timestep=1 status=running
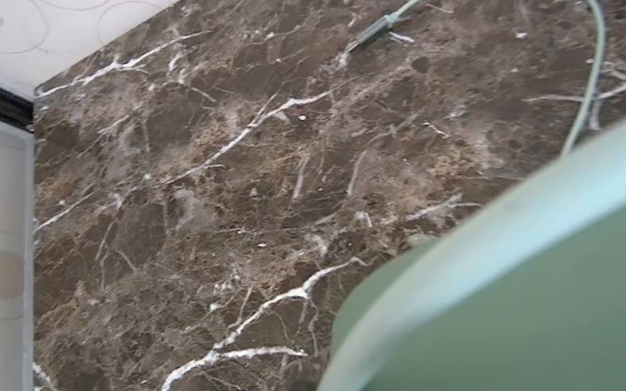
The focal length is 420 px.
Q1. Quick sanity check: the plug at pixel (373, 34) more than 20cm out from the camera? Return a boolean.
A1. true

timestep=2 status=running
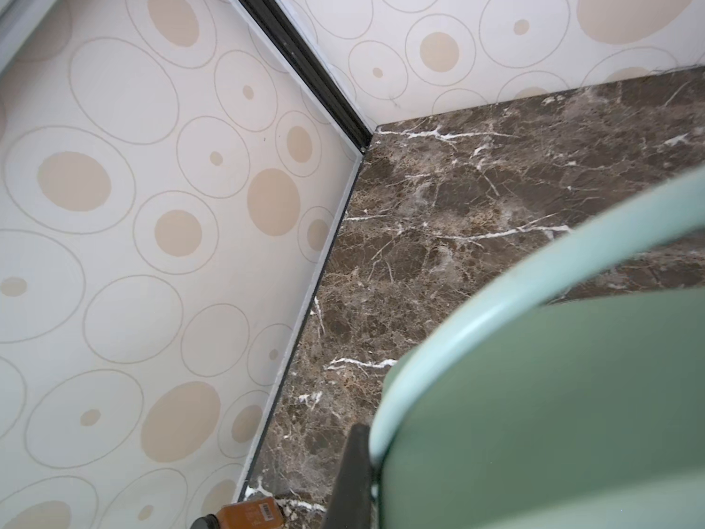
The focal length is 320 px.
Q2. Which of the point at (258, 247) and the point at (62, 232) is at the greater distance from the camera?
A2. the point at (258, 247)

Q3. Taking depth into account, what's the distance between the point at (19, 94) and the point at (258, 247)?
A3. 29.1cm

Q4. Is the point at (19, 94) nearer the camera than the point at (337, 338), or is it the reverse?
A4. the point at (19, 94)

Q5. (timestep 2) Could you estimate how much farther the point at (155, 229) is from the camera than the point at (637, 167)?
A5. 9.6cm

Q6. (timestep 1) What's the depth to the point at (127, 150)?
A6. 49.3cm

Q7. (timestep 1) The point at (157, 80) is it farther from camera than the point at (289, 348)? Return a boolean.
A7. true

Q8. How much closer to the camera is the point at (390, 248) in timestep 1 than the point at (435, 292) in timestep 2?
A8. 6.6cm

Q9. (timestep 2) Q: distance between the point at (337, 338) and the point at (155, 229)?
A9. 27.8cm

